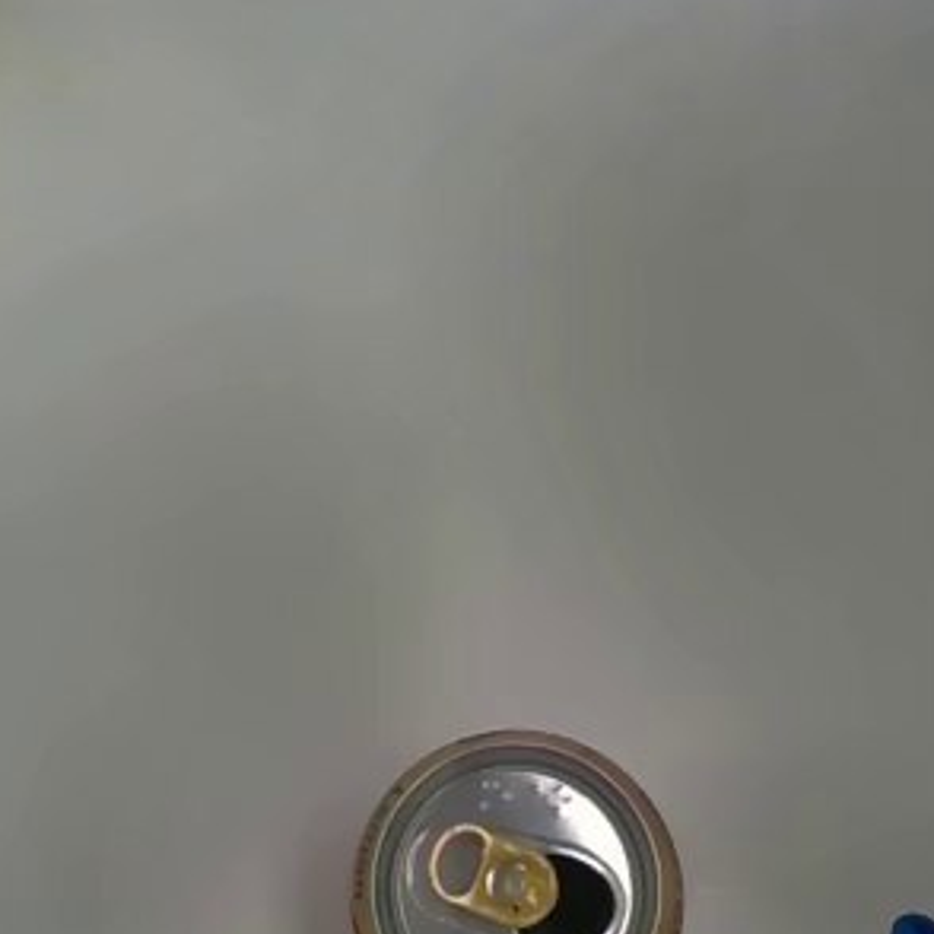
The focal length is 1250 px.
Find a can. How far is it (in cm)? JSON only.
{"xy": [509, 894], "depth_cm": 23.4}
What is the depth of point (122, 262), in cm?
43.7
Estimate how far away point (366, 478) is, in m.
0.402
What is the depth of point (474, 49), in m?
0.458
